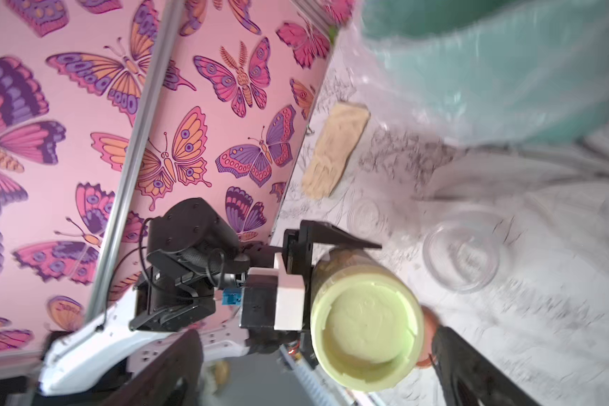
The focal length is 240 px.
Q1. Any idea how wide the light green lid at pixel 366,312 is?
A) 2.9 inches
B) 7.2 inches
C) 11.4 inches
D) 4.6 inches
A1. A)

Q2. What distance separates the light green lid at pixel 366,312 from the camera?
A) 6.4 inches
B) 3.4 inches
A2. A)

